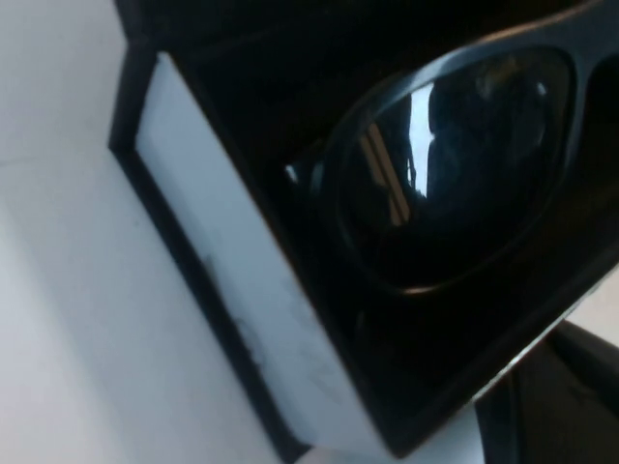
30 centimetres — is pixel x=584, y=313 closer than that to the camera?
yes
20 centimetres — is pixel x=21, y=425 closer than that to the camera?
yes
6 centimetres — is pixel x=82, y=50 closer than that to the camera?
no
